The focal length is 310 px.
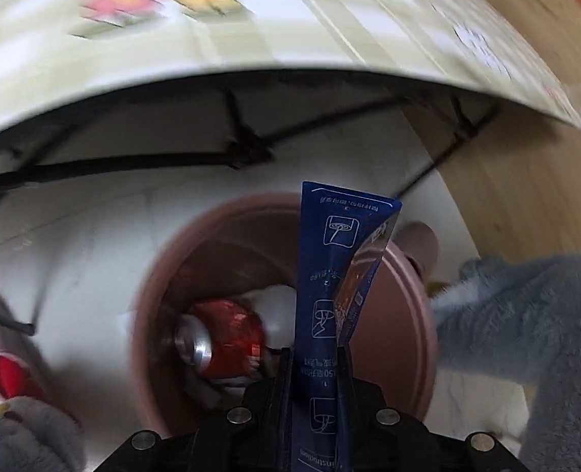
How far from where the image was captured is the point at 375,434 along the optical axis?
6.7 centimetres

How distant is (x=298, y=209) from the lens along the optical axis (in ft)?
0.90

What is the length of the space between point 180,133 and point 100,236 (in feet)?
0.96

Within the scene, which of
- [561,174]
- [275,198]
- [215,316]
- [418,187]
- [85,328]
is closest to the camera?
[275,198]

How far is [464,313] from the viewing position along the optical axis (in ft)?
1.17

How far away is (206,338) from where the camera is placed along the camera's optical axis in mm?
306

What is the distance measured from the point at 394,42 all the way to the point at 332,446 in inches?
7.71

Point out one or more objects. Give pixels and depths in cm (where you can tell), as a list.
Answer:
- brown round trash bin (395,344): 29.2 cm
- bench (59,54)
- crushed red can (225,339): 32.9 cm

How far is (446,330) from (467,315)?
0.129ft

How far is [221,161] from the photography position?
0.987 feet

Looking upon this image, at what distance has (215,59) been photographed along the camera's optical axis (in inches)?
3.87

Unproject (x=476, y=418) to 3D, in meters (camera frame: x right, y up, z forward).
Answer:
(0.500, -0.480, 0.629)

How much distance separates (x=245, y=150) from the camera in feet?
1.01

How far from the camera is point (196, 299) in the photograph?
33.9cm

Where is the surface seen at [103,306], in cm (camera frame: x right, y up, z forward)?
(-33.8, -11.5, 48.2)

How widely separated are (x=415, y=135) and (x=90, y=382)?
1051mm

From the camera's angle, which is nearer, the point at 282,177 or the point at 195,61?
the point at 195,61

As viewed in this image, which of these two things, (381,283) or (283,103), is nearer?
(381,283)
